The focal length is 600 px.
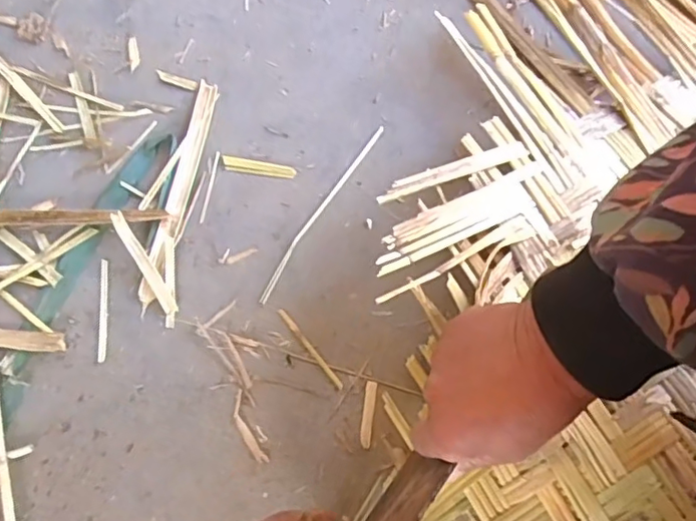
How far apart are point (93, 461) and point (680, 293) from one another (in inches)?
17.24

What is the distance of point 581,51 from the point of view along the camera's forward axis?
2.018 feet

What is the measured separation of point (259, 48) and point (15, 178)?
279 mm

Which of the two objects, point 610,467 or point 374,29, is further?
point 374,29

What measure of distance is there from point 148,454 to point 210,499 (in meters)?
0.062

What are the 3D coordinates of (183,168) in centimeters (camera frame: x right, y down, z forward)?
(-16.0, -8.9, 57.8)

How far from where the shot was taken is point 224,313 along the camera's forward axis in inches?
20.63

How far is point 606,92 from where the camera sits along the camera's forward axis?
0.598 meters

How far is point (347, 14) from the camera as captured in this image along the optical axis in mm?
668

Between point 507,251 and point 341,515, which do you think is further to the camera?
point 507,251

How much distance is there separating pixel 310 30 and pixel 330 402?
1.331ft

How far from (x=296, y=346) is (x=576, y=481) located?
0.245 m

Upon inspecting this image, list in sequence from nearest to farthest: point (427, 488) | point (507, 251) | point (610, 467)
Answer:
point (427, 488) → point (610, 467) → point (507, 251)

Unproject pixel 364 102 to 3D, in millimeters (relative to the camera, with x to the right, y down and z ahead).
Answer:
(17, -163, 614)

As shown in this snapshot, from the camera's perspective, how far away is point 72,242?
0.547 m

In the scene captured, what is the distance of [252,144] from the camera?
595 millimetres

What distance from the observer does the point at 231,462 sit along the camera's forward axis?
476 mm

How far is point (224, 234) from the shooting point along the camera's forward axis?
0.557m

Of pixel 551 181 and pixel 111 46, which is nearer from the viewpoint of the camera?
pixel 551 181

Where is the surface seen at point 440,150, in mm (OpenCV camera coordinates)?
(91, -108, 586)

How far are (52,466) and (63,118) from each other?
13.43 inches

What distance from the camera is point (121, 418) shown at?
491mm

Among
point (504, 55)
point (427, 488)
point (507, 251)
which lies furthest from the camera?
point (504, 55)
